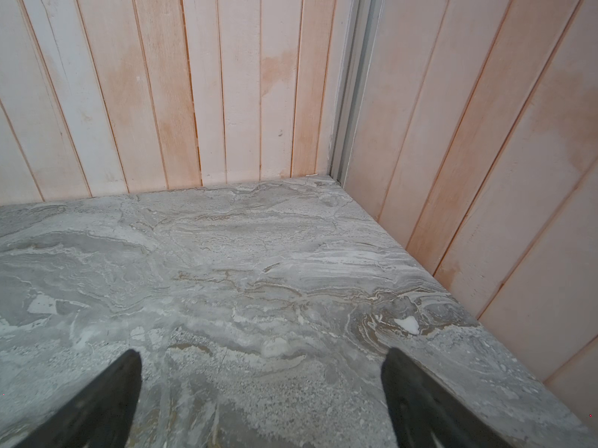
which nearer point (359,343) vs point (95,145) = point (359,343)
point (431,63) camera range = 338 mm
point (324,53) distance from viewpoint = 429 mm
point (271,63) distance from viewpoint = 409 mm
est. distance point (271,63) to point (431,63) = 229 mm
